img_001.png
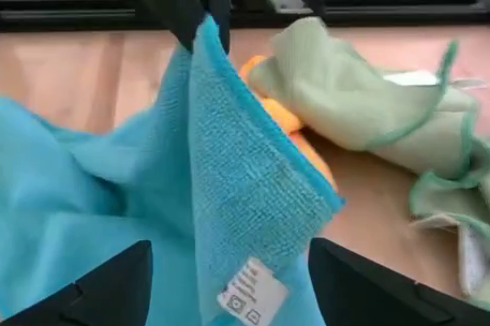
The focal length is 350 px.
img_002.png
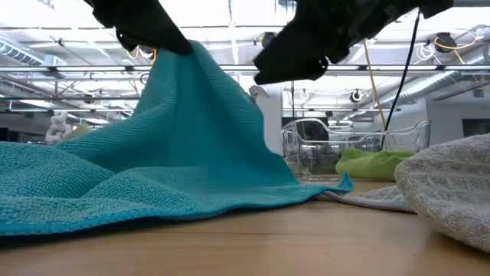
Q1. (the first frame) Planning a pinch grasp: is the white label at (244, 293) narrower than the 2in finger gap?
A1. yep

